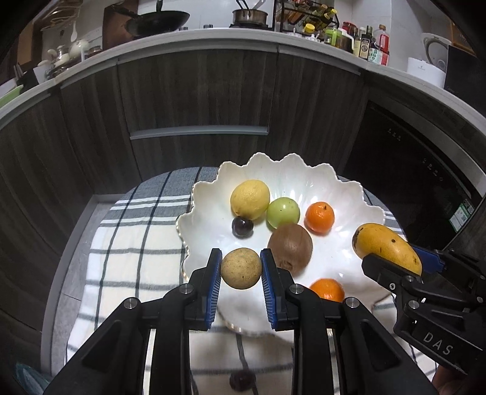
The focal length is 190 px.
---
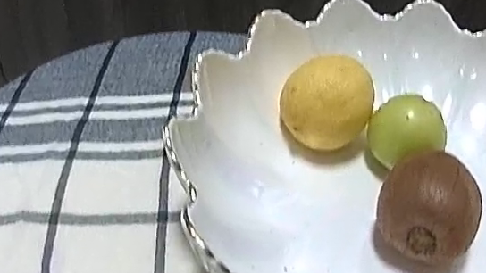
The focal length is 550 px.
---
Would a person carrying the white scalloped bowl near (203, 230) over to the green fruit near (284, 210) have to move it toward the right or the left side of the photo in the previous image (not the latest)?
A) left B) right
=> B) right
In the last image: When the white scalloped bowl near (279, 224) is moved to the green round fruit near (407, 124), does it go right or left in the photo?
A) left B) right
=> B) right
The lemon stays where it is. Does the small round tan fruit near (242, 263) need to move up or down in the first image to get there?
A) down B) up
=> B) up
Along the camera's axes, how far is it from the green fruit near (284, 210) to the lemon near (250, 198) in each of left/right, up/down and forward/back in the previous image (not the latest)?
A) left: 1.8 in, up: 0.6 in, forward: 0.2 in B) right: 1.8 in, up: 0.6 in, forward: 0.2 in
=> A) left: 1.8 in, up: 0.6 in, forward: 0.2 in
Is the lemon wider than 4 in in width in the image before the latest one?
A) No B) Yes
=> A) No
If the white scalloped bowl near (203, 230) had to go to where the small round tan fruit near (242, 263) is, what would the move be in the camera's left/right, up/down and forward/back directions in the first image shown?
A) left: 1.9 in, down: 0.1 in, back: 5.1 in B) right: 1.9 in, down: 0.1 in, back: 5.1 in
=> B) right: 1.9 in, down: 0.1 in, back: 5.1 in
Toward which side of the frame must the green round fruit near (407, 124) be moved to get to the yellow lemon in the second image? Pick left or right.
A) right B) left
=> B) left
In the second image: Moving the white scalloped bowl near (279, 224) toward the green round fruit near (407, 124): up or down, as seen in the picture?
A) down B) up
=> B) up
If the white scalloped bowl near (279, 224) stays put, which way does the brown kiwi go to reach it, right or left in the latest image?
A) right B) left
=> B) left
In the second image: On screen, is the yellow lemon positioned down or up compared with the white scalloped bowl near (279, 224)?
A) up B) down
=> A) up
